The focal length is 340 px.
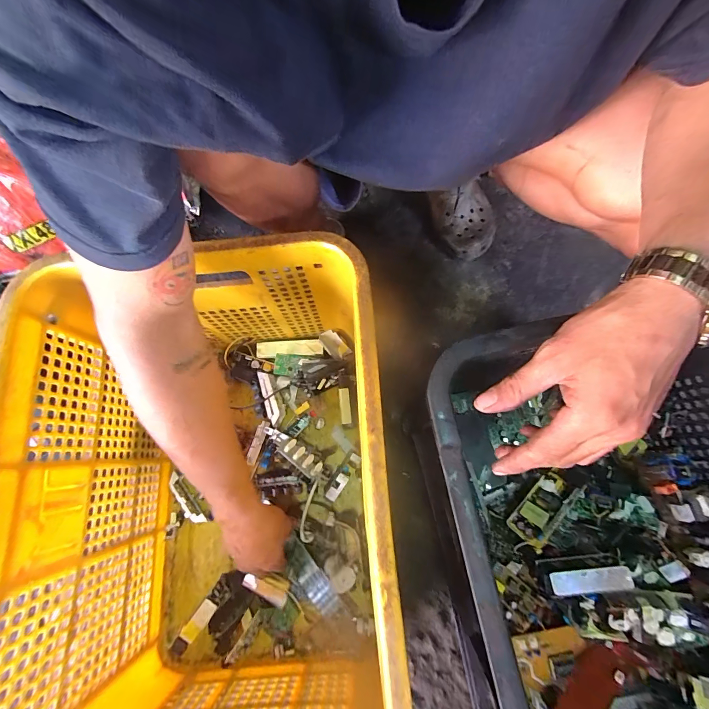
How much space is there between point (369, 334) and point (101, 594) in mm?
438

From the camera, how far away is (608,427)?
20.2cm

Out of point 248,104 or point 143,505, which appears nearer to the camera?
point 248,104

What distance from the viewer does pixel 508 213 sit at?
2.216 feet

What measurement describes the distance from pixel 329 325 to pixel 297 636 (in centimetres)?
45.3

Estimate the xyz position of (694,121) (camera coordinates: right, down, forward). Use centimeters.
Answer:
(22.5, -15.5, 22.5)

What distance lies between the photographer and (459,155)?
0.27m

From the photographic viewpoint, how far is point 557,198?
38.3cm

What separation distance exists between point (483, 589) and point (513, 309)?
1.615 feet

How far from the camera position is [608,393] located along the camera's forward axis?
19.8 cm

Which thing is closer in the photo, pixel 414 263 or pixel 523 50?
pixel 523 50

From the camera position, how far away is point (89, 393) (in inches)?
16.04

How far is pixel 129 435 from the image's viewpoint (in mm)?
469

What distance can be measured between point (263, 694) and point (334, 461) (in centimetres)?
29.0

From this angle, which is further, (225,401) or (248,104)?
(225,401)

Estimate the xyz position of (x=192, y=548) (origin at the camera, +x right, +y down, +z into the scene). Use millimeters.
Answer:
(-252, 302, 528)

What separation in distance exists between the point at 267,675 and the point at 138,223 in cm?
56.2

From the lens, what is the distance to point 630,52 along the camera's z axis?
0.753 ft

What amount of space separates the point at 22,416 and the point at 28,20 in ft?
1.06

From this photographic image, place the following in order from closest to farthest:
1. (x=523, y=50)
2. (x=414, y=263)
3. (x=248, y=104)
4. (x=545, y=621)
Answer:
(x=248, y=104) → (x=523, y=50) → (x=545, y=621) → (x=414, y=263)

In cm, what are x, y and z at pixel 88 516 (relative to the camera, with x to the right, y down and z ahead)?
(-30.3, 18.4, 38.7)

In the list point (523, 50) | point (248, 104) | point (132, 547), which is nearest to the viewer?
point (248, 104)

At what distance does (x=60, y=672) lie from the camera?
33.3 centimetres
